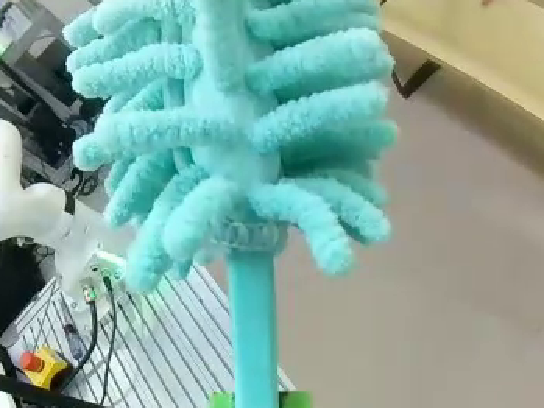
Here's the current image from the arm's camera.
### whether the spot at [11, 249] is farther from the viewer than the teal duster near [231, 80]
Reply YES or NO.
YES

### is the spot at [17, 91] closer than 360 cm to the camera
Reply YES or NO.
YES

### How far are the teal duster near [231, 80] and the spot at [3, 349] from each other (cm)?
About 126.5 cm apart.

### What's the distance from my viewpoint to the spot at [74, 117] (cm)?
Roughly 250.1 cm.

